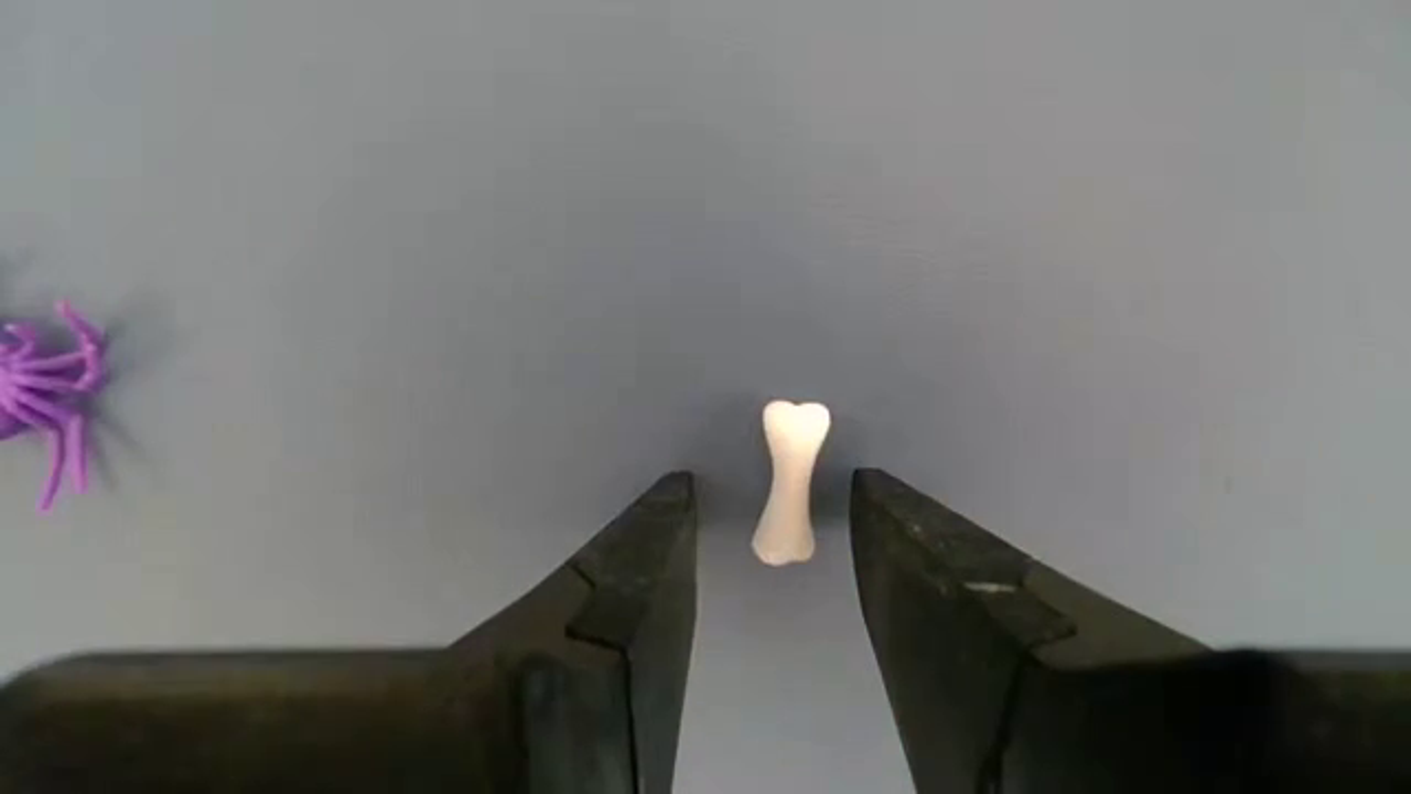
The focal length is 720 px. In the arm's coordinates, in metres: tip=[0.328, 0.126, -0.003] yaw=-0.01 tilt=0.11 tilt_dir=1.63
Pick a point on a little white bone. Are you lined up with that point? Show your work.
Little white bone: at (788, 479)
Going straight down, the gripper lands at: (772, 520)
Gap right in the image: about 0.002 m
Gap up in the image: about 0.007 m
Image right, in the arm's axes = (cos(yaw), sin(yaw)) = (cos(-0.01), sin(-0.01)) = (1.000, -0.010)
Image up, in the arm's axes = (-sin(yaw), cos(yaw)) = (0.010, 1.000)
Move = gap right * image right + gap up * image up = 0.002 * (1.000, -0.010) + 0.007 * (0.010, 1.000) = (0.002, 0.007) m
Target = tip + move = (0.328, 0.126) + (0.002, 0.007) = (0.330, 0.133) m
Length of the move = sqrt(0.002^2 + 0.007^2) = 0.007 m
Lined up (within 0.02 m)? 0.007 < 0.02, so yes
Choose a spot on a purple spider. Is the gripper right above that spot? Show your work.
Purple spider: at (45, 398)
Going straight down, the gripper lands at: (772, 520)
Gap right in the image: about -0.103 m
Gap up in the image: about 0.019 m
Image right, in the arm's axes = (cos(yaw), sin(yaw)) = (cos(-0.01), sin(-0.01)) = (1.000, -0.010)
Image up, in the arm's axes = (-sin(yaw), cos(yaw)) = (0.010, 1.000)
Move = gap right * image right + gap up * image up = -0.103 * (1.000, -0.010) + 0.019 * (0.010, 1.000) = (-0.103, 0.020) m
Target = tip + move = (0.328, 0.126) + (-0.103, 0.020) = (0.225, 0.146) m
Length of the move = sqrt((-0.103)^2 + 0.020^2) = 0.105 m
Lined up (within 0.02 m)? 0.105 >= 0.02, so no
